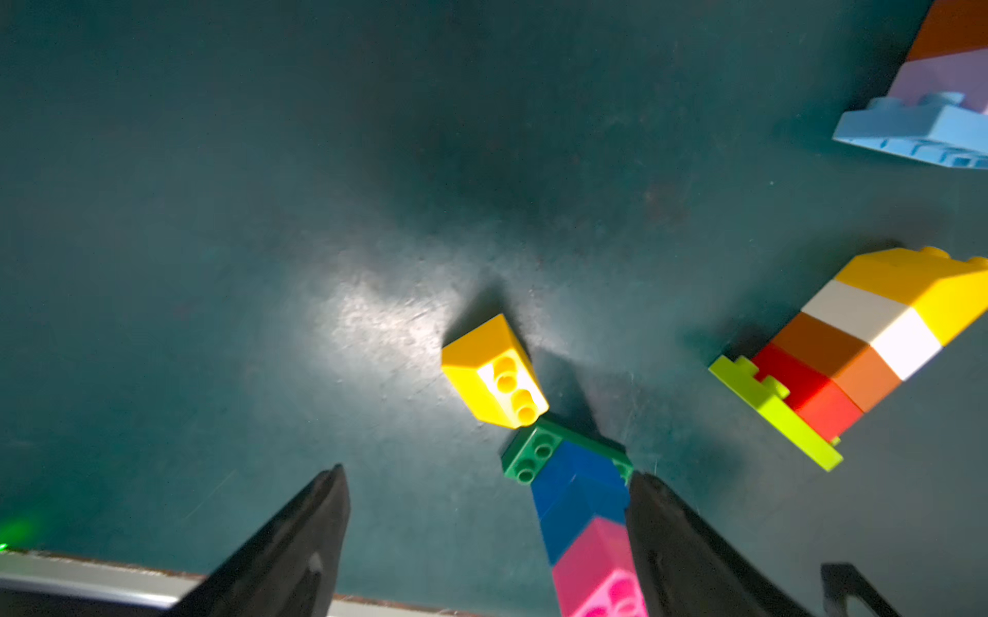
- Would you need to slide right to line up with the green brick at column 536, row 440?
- yes
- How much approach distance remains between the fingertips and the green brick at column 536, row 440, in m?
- 0.055 m
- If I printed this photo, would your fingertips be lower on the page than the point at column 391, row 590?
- no
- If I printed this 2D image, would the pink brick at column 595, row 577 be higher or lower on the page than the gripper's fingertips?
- lower
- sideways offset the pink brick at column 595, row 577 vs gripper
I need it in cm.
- right by 3.7 cm
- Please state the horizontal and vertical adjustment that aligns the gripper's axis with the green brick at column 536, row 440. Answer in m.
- right by 0.022 m, down by 0.041 m
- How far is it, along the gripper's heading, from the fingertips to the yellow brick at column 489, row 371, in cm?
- 4.0 cm
